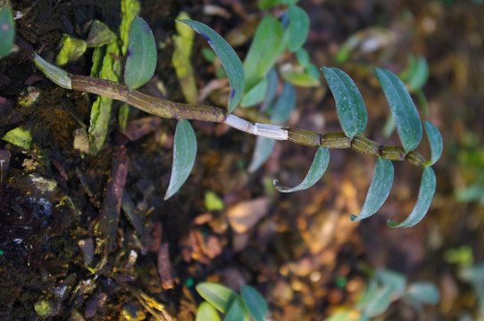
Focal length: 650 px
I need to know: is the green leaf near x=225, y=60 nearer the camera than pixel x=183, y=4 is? Yes
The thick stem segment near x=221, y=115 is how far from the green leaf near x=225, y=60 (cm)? approx 1.7 centimetres
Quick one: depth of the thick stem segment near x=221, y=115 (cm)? Roughly 20.5 centimetres.
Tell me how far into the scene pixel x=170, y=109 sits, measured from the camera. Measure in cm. Maybe 20.1 centimetres.
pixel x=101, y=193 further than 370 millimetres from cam No
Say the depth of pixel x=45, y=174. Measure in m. About 0.207 metres.
